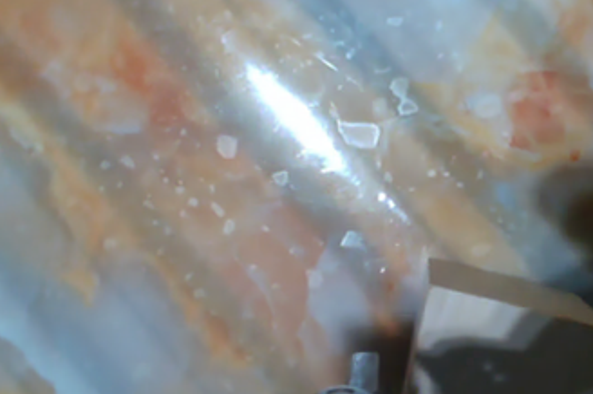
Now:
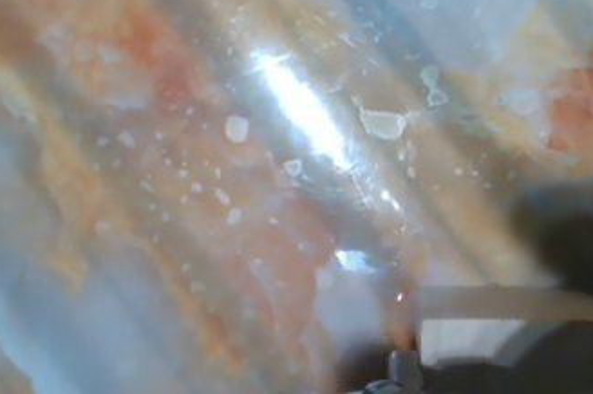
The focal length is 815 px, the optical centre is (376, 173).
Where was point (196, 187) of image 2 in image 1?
[192, 202]
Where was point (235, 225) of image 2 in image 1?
[231, 234]
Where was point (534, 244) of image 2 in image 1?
[507, 235]
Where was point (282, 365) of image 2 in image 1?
[282, 360]
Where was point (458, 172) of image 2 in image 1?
[431, 174]
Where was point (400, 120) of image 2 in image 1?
[375, 129]
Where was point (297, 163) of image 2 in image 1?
[284, 174]
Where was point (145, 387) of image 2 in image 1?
[158, 387]
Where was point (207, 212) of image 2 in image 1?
[204, 224]
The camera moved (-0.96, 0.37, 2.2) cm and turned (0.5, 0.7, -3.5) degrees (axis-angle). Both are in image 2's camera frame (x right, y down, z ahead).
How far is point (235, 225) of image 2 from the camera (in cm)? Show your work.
In image 1: (231, 234)
Lens distortion: small
Corrected for the turn = (231, 234) rotated by (-0.5, -0.7, 3.5) degrees = (217, 232)
Disparity in x = 217 − 235 = -18 px
Pixels from centre = 217 − 376 = -159 px
Depth = (focal length × move right − pixels from centre × move ahead) ÷ disparity = (815 × (-0.96) − (-159) × 2.2) ÷ (-18) = (-782.4 − (-349.8)) ÷ (-18) = -432.6 ÷ (-18) = 24.0 cm
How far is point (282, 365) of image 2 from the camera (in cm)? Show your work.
In image 1: (282, 360)
Lens distortion: small
Corrected for the turn = (282, 360) rotated by (-0.5, -0.7, 3.5) degrees = (260, 361)
Disparity in x = 260 − 282 = -22 px
Pixels from centre = 260 − 376 = -116 px
Depth = (focal length × move right − pixels from centre × move ahead) ÷ disparity = (815 × (-0.96) − (-116) × 2.2) ÷ (-22) = (-782.4 − (-255.2)) ÷ (-22) = -527.2 ÷ (-22) = 24.0 cm
